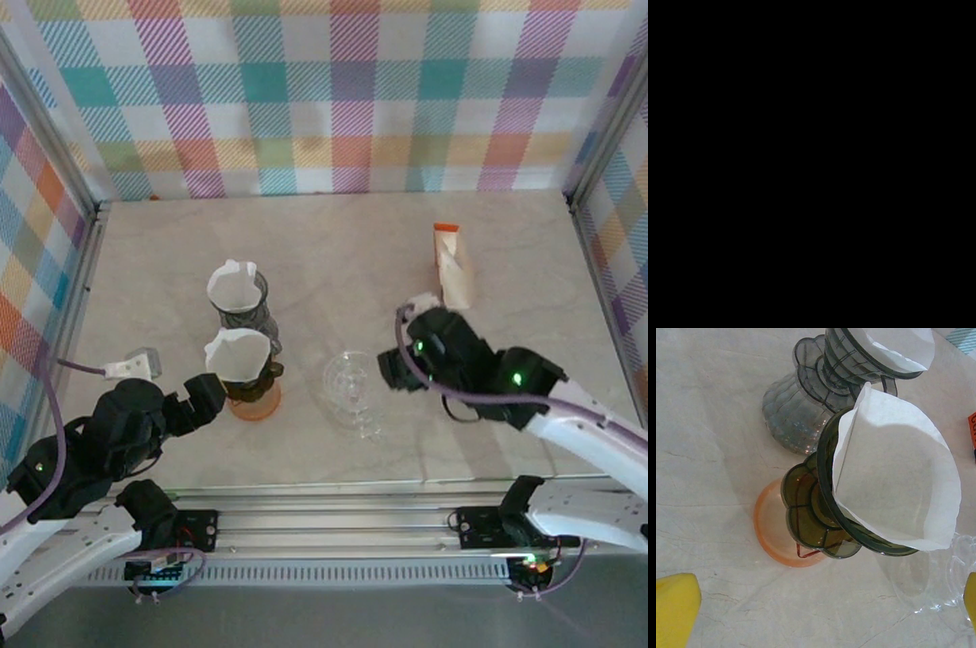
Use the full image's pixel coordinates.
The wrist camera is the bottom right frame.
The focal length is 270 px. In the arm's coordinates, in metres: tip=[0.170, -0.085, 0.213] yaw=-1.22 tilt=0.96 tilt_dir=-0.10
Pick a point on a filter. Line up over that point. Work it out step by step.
Filter: pixel (898, 476)
Going straight down, the gripper lands at: (721, 588)
Offset right in the image ~ 0.094 m
Offset up in the image ~ 0.083 m
Image right, in the arm's axes = (cos(yaw), sin(yaw)) = (cos(-1.22), sin(-1.22)) = (0.344, -0.939)
Image up, in the arm's axes = (-sin(yaw), cos(yaw)) = (0.939, 0.344)
Move = offset right * image right + offset up * image up = 0.094 * (0.344, -0.939) + 0.083 * (0.939, 0.344) = (0.110, -0.060) m
New position = tip + move = (0.170, -0.085) + (0.110, -0.060) = (0.280, -0.145) m
Length of the move = sqrt(0.110**2 + (-0.060)**2) = 0.125 m
Lined up to begin with (within 0.02 m)? 0.125 >= 0.02, so no
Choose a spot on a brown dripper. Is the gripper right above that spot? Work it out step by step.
Brown dripper: pixel (814, 513)
Going straight down, the gripper lands at: (721, 588)
Offset right in the image ~ 0.049 m
Offset up in the image ~ 0.059 m
Image right, in the arm's axes = (cos(yaw), sin(yaw)) = (cos(-1.22), sin(-1.22)) = (0.344, -0.939)
Image up, in the arm's axes = (-sin(yaw), cos(yaw)) = (0.939, 0.344)
Move = offset right * image right + offset up * image up = 0.049 * (0.344, -0.939) + 0.059 * (0.939, 0.344) = (0.072, -0.026) m
New position = tip + move = (0.170, -0.085) + (0.072, -0.026) = (0.242, -0.111) m
Length of the move = sqrt(0.072**2 + (-0.026)**2) = 0.077 m
Lined up (within 0.02 m)? 0.077 >= 0.02, so no
